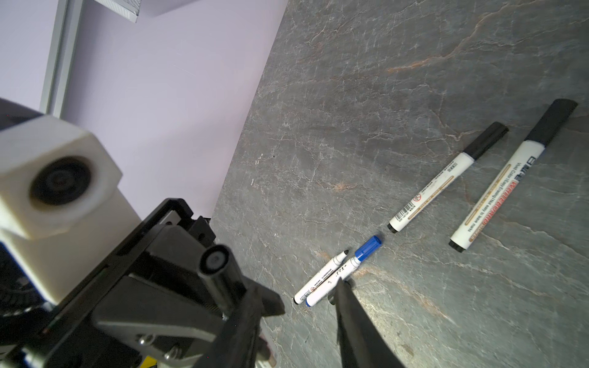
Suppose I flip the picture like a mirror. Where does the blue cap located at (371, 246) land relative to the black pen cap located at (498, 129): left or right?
right
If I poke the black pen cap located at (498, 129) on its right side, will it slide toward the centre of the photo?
yes
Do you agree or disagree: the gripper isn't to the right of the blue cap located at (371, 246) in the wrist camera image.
agree
